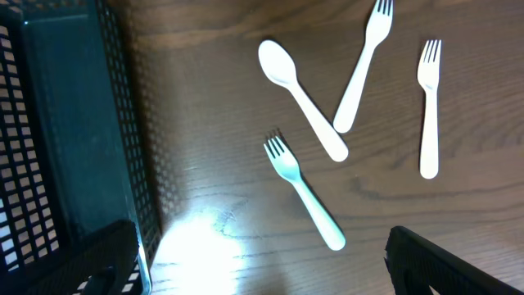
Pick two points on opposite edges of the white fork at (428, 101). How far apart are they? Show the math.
Actual size ≈ 16.1 cm
Edge pixels: (427, 178), (429, 40)
Apparent size = √((429 - 427)² + (178 - 40)²) = 138 px
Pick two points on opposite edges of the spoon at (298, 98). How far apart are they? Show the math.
Actual size ≈ 15.9 cm
Edge pixels: (262, 41), (337, 161)
Apparent size = √((337 - 262)² + (161 - 41)²) = 142 px
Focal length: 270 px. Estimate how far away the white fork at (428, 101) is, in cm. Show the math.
Distance from the camera = focal length · actual size / apparent size = 270 · 16.1 / 138 = 31.5 cm
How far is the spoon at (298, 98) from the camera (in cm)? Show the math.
Distance from the camera = focal length · actual size / apparent size = 270 · 15.9 / 142 = 30.2 cm
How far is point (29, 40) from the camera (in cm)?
27.6
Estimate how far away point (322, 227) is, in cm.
31.7
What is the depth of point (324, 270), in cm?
32.7
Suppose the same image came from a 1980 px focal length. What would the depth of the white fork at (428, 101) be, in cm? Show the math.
Distance from the camera = focal length · actual size / apparent size = 1980 · 16.1 / 138 = 231.0 cm
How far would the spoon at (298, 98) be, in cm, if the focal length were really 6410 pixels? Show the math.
Distance from the camera = focal length · actual size / apparent size = 6410 · 15.9 / 142 = 717.7 cm
